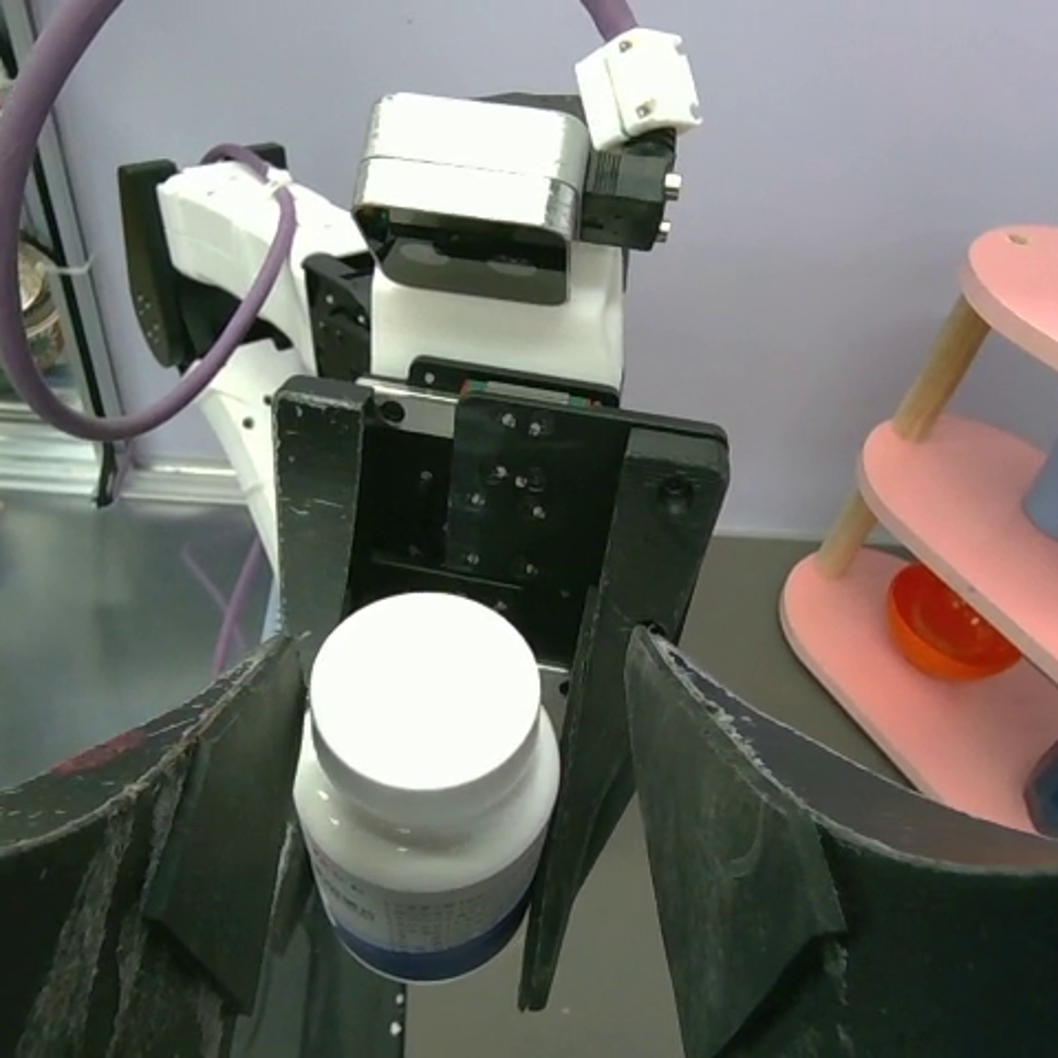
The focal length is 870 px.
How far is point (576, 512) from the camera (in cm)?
20.3
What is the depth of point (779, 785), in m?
0.09
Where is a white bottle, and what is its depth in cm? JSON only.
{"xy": [428, 765], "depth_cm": 13.3}
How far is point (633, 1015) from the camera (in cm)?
55.4
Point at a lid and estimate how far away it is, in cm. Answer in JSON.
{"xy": [424, 684], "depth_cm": 14.2}
